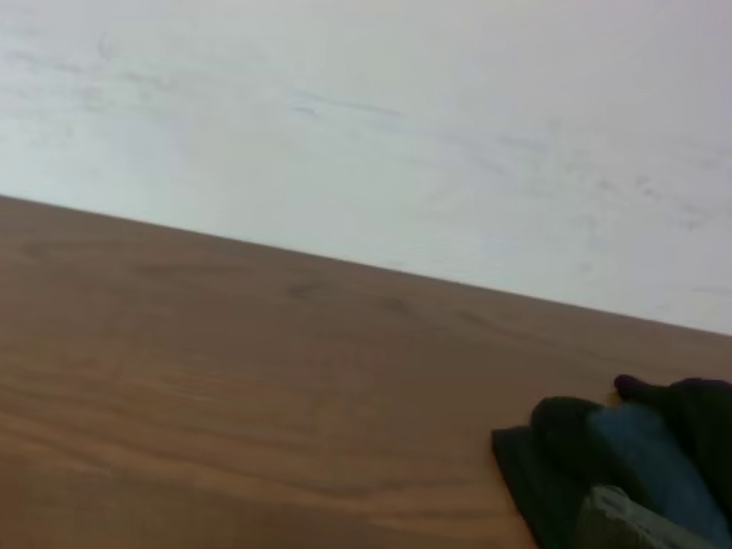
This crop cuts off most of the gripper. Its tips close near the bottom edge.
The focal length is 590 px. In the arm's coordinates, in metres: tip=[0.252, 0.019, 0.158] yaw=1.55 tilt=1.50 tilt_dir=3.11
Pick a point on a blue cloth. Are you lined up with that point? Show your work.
Blue cloth: at (631, 428)
Spot straight below the gripper: below the picture
Error right in the picture ≈ 0.264 m
Error up in the picture ≈ 0.256 m
Picture right, in the arm's axes = (cos(yaw), sin(yaw)) = (cos(1.55), sin(1.55)) = (0.021, 1.000)
Picture up, in the arm's axes = (-sin(yaw), cos(yaw)) = (-1.000, 0.021)
Move = error right × picture right + error up × picture up = 0.264 × (0.021, 1.000) + 0.256 × (-1.000, 0.021) = (-0.250, 0.269) m
New position = tip + move = (0.252, 0.019) + (-0.250, 0.269) = (0.002, 0.288) m
Distance to move = √((-0.250)² + 0.269²) = 0.367 m
Lined up (within 0.02 m)? 0.367 ≥ 0.02, so no
